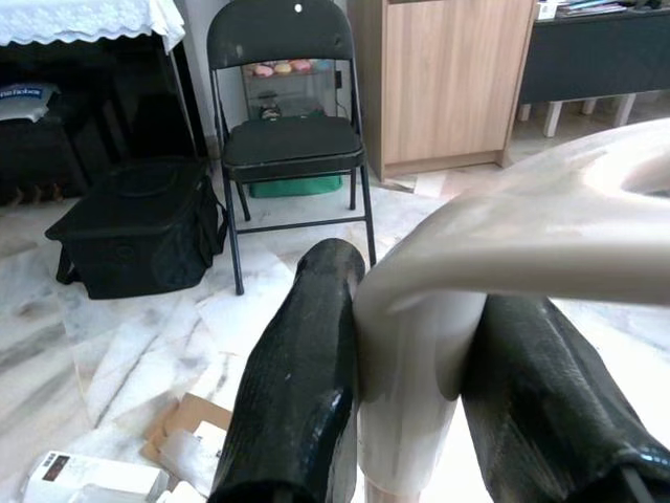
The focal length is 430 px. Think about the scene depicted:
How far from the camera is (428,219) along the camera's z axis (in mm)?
68

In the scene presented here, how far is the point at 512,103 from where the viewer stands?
164.1 centimetres

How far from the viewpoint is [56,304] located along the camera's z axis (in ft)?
3.986

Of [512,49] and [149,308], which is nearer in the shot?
[149,308]

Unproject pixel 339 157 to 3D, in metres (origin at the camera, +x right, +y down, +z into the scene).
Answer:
(0.011, -0.207, 1.023)

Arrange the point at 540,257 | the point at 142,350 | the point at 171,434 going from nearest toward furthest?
the point at 540,257 < the point at 171,434 < the point at 142,350

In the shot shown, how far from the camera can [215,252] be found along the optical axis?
135.6cm

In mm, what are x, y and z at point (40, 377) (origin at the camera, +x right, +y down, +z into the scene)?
(-709, 324, 1008)

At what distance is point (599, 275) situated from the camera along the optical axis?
62 mm

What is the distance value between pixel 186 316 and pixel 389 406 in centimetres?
116.2

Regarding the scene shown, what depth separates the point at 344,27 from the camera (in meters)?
1.170

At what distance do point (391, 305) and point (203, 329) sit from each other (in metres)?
1.130

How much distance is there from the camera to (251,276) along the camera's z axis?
1283 mm

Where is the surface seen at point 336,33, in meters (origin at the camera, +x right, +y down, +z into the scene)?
(0.004, -0.581, 1.168)

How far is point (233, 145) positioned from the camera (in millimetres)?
1118

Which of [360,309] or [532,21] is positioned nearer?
[360,309]

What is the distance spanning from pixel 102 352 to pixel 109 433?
0.241m

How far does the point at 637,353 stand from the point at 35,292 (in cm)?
164.3

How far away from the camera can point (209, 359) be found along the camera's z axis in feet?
3.379

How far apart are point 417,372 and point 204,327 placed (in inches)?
44.32

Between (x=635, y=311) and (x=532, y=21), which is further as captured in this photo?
(x=532, y=21)

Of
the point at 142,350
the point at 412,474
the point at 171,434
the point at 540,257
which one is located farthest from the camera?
the point at 142,350

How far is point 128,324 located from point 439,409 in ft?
3.999
